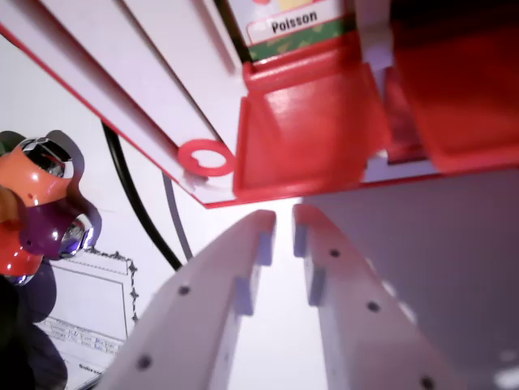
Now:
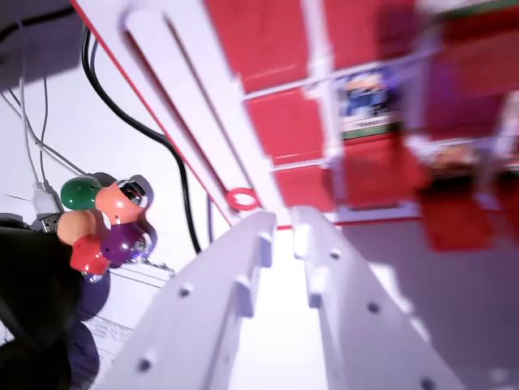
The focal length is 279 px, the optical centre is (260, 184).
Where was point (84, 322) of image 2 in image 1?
[37, 324]
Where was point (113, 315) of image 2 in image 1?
[67, 316]
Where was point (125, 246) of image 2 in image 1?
[55, 235]
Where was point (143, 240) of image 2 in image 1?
[80, 225]
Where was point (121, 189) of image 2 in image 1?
[29, 155]
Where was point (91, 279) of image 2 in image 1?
[20, 282]
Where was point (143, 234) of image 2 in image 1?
[79, 216]
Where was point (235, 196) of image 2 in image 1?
[192, 154]
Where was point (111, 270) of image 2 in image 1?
[52, 263]
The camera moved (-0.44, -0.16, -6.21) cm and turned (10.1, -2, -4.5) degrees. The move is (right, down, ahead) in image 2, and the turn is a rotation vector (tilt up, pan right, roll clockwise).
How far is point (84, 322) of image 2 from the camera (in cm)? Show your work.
In image 1: (37, 324)
Lens distortion: small
Without the rotation = (37, 324) rotated by (-10.1, 2, 4.5) degrees = (17, 367)
Disparity in x = 17 - 84 = -67 px
Pixels from centre = 17 - 260 = -243 px
Depth = (focal length · move right - pixels from centre · move ahead) / disparity = (279 · (-0.44) - (-243) · (-6.21)) / (-67) = (-122.76 - 1509.03) / (-67) = -1631.79 / (-67) = 24.4 cm
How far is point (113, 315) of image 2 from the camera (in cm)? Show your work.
In image 1: (67, 316)
Lens distortion: small
Without the rotation = (67, 316) rotated by (-10.1, 2, 4.5) degrees = (50, 361)
Disparity in x = 50 - 113 = -63 px
Pixels from centre = 50 - 260 = -210 px
Depth = (focal length · move right - pixels from centre · move ahead) / disparity = (279 · (-0.44) - (-210) · (-6.21)) / (-63) = (-122.76 - 1304.1) / (-63) = -1426.86 / (-63) = 22.6 cm
